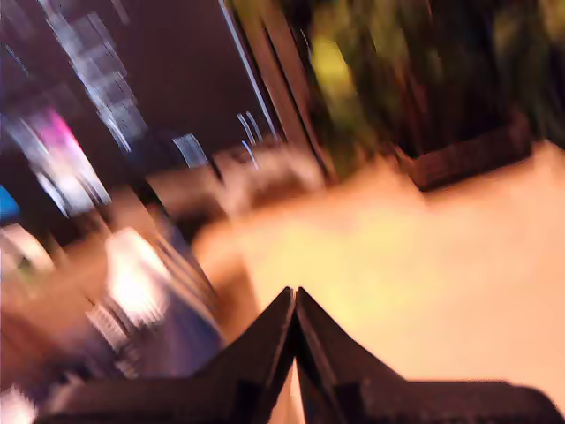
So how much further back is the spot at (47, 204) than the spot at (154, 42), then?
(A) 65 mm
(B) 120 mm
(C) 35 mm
B
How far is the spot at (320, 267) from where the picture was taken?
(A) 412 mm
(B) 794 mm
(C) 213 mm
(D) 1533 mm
A
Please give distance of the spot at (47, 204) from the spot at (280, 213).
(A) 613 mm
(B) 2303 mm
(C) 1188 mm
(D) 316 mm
D
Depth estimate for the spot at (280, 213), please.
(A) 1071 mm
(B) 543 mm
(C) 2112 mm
B
